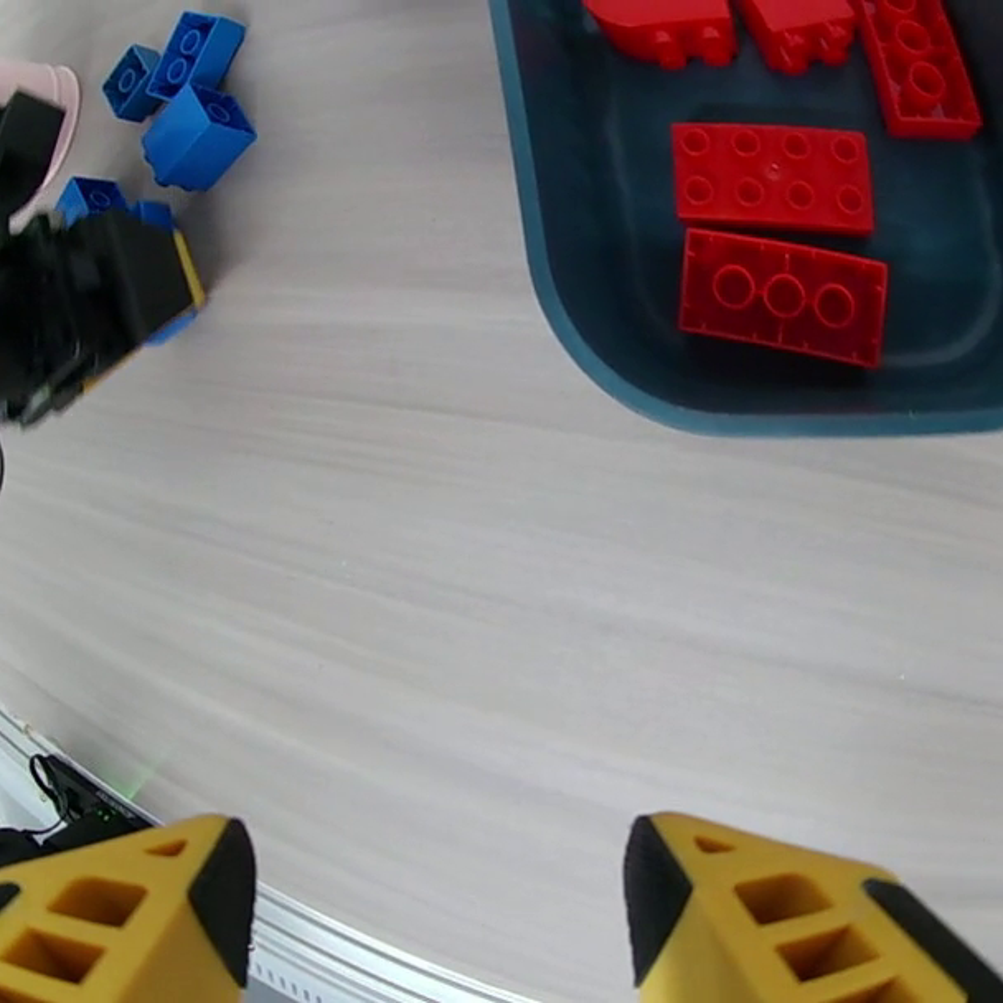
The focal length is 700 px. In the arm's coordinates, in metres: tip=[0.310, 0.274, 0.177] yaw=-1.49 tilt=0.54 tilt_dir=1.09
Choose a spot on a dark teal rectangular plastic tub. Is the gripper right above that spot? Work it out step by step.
Dark teal rectangular plastic tub: at (988, 241)
Spot straight below the gripper: (669, 563)
Gap right in the picture ≈ 0.113 m
Gap up in the picture ≈ 0.117 m
Picture right, in the arm's axes = (cos(yaw), sin(yaw)) = (cos(-1.49), sin(-1.49)) = (0.081, -0.997)
Picture up, in the arm's axes = (-sin(yaw), cos(yaw)) = (0.997, 0.081)
Move = gap right × picture right + gap up × picture up = 0.113 × (0.081, -0.997) + 0.117 × (0.997, 0.081) = (0.126, -0.103) m
New position = tip + move = (0.310, 0.274) + (0.126, -0.103) = (0.436, 0.171) m
Length of the move = √(0.126² + (-0.103)²) = 0.163 m
Lined up (within 0.02 m)? 0.163 ≥ 0.02, so no
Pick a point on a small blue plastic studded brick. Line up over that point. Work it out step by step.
Small blue plastic studded brick: at (205, 43)
Spot straight below the gripper: (669, 563)
Gap right in the picture ≈ -0.193 m
Gap up in the picture ≈ 0.226 m
Picture right, in the arm's axes = (cos(yaw), sin(yaw)) = (cos(-1.49), sin(-1.49)) = (0.081, -0.997)
Picture up, in the arm's axes = (-sin(yaw), cos(yaw)) = (0.997, 0.081)
Move = gap right × picture right + gap up × picture up = -0.193 × (0.081, -0.997) + 0.226 × (0.997, 0.081) = (0.210, 0.211) m
New position = tip + move = (0.310, 0.274) + (0.210, 0.211) = (0.520, 0.485) m
Length of the move = √(0.210² + 0.211²) = 0.298 m
Already lined up (within 0.02 m)? 0.298 ≥ 0.02, so no
